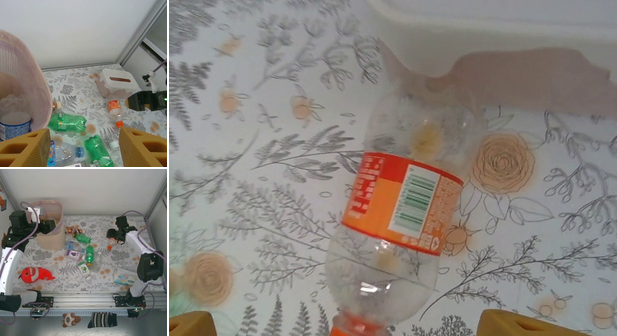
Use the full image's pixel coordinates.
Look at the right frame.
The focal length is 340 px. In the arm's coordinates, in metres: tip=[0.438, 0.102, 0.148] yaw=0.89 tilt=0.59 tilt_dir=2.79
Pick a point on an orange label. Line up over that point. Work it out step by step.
Orange label: at (400, 205)
Where the gripper would land: (380, 285)
Offset right in the picture ≈ 0.012 m
Offset up in the picture ≈ 0.039 m
Picture right, in the arm's axes = (cos(yaw), sin(yaw)) = (cos(0.89), sin(0.89)) = (0.629, 0.777)
Picture up, in the arm's axes = (-sin(yaw), cos(yaw)) = (-0.777, 0.629)
Move = offset right × picture right + offset up × picture up = 0.012 × (0.629, 0.777) + 0.039 × (-0.777, 0.629) = (-0.023, 0.034) m
Target = tip + move = (0.438, 0.102) + (-0.023, 0.034) = (0.415, 0.136) m
Distance to move = √((-0.023)² + 0.034²) = 0.041 m
Lined up already (within 0.02 m)? 0.041 ≥ 0.02, so no
